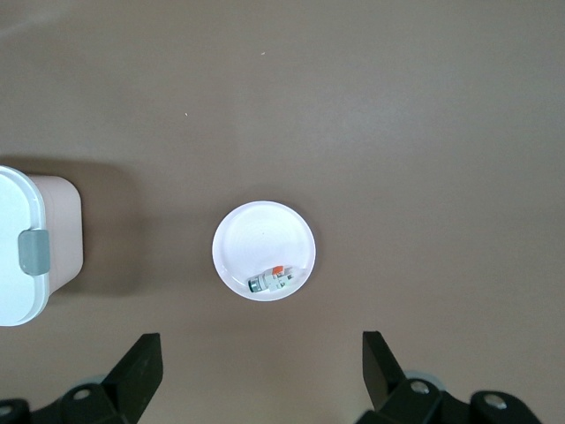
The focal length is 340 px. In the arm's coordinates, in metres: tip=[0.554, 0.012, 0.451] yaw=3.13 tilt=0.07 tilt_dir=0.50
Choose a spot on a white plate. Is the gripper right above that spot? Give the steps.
White plate: pixel (261, 236)
Where the gripper would land: (291, 209)
Offset right in the image ≈ -0.054 m
Offset up in the image ≈ -0.049 m
Image right, in the arm's axes = (cos(yaw), sin(yaw)) = (cos(3.13), sin(3.13)) = (-1.000, 0.012)
Image up, in the arm's axes = (-sin(yaw), cos(yaw)) = (-0.012, -1.000)
Move = offset right · image right + offset up · image up = -0.054 · (-1.000, 0.012) + (-0.049) · (-0.012, -1.000) = (0.055, 0.048) m
New position = tip + move = (0.554, 0.012) + (0.055, 0.048) = (0.609, 0.060) m
Length of the move = √(0.055² + 0.048²) = 0.073 m
Lined up (within 0.02 m)? 0.073 ≥ 0.02, so no
